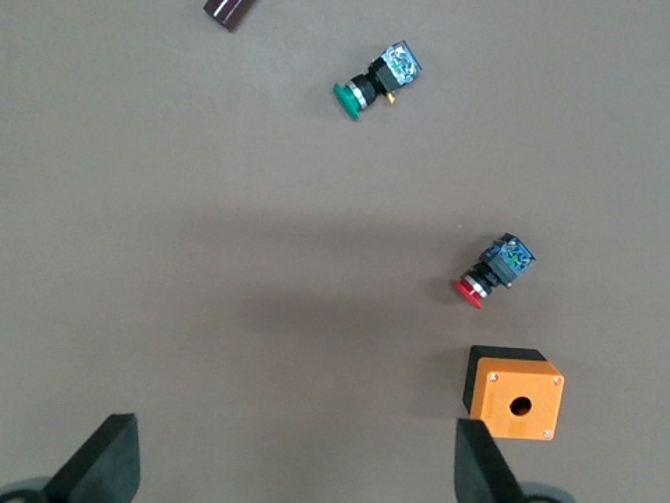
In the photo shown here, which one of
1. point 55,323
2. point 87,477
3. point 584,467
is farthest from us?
point 584,467

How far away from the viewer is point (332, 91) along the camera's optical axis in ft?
1.70

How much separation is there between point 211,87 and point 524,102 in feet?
1.00

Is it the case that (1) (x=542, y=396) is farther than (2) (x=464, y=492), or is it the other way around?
(1) (x=542, y=396)

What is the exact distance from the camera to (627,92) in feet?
1.71

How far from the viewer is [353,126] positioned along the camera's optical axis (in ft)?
1.72

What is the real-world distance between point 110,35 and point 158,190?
0.15 meters

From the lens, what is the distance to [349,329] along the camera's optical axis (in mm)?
577

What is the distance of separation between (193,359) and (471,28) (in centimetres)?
43.8

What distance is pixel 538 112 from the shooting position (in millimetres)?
525

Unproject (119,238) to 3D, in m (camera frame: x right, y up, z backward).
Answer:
(-0.219, 0.014, -0.549)

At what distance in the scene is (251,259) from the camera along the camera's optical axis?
21.91 inches

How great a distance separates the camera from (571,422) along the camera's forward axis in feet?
1.99

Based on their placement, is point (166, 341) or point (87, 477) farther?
point (166, 341)

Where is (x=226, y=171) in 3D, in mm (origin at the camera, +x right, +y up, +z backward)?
(-107, 80, -534)

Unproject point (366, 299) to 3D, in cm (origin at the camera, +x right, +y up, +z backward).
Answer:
(3.3, -5.0, -56.9)

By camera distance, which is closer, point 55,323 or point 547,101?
point 547,101

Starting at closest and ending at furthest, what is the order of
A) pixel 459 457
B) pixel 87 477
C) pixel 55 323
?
pixel 87 477
pixel 459 457
pixel 55 323

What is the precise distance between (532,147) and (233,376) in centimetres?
39.2

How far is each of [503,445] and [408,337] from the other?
17.2 cm

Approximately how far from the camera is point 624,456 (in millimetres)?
619

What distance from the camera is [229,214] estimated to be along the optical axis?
54.5 cm

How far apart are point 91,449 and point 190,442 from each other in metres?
0.52
